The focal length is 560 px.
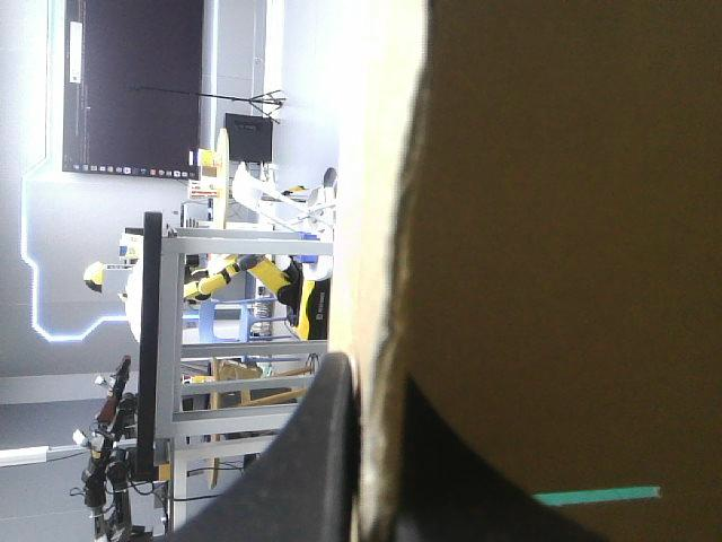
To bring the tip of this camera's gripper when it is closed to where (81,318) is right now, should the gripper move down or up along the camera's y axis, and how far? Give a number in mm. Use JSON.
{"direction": "down", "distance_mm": 664}

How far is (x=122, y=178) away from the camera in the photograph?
513.1 cm

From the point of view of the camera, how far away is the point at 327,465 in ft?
0.245

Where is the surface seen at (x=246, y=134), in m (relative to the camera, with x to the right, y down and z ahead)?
(-1.020, -1.008, 5.173)

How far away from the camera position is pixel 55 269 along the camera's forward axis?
507.0 cm

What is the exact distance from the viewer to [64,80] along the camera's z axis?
4872 millimetres

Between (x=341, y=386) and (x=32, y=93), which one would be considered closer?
(x=341, y=386)

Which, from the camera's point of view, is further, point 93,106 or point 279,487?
point 93,106

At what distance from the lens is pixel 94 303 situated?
17.044ft

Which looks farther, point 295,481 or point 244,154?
point 244,154

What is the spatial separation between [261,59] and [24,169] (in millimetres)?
2307

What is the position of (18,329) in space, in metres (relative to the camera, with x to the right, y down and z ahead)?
(-3.033, 0.769, 5.060)

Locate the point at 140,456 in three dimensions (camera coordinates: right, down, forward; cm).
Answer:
(-90.8, 89.6, 236.4)

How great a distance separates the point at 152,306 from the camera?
7.699ft

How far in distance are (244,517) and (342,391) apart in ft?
0.116

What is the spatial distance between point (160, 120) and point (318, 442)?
546.9 cm

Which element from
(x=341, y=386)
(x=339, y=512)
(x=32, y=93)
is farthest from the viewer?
(x=32, y=93)

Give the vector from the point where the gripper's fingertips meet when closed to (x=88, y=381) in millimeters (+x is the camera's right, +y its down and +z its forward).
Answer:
(-2521, 1262, 5171)

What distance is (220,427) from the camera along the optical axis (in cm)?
246.5

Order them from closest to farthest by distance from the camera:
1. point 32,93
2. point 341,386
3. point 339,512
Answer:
1. point 339,512
2. point 341,386
3. point 32,93

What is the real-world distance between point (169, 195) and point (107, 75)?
3.823ft

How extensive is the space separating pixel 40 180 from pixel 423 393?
18.435ft

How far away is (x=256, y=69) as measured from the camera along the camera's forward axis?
5270 millimetres

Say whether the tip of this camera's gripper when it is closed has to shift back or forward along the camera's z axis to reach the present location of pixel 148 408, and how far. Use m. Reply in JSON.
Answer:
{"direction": "forward", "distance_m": 2.249}

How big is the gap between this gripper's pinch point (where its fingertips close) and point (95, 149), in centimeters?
548.5

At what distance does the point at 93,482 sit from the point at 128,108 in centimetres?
377.6

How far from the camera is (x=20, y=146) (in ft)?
15.961
